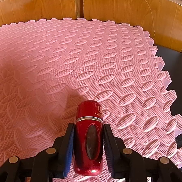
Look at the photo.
Q: Along the camera's optical axis, how much farther is the mat @ (50, 63) than pixel (81, 143)? No need to be exact.
A: Depth difference is 98 mm.
Q: Report the depth value at the red metallic bottle @ (88, 139). No need to be exact.
A: Its depth is about 98 mm.
Q: Report the depth value at pixel (49, 114). No need to be exact.
A: 138 mm.
